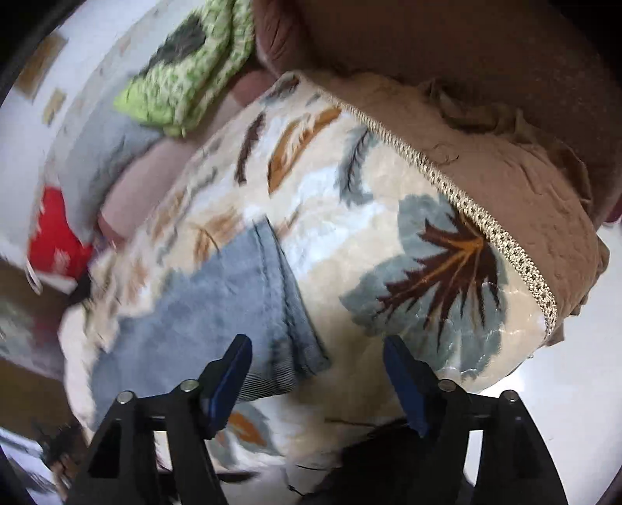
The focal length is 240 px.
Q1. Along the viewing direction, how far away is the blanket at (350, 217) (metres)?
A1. 0.213 m

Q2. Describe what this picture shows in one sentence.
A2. A two-fingered gripper is held over a brown sofa covered with a leaf-patterned blanket, on which a folded piece of blue-grey denim lies, with other fabrics nearby.

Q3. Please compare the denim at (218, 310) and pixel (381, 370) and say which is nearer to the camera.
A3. pixel (381, 370)

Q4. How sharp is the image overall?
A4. It is somewhat soft, with fine detail slightly smeared.

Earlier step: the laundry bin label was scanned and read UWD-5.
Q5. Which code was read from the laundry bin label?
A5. UWD-5

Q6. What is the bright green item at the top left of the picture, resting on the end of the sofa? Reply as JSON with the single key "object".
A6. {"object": "patterned green cloth"}

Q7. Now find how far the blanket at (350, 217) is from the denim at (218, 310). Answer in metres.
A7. 0.169 m

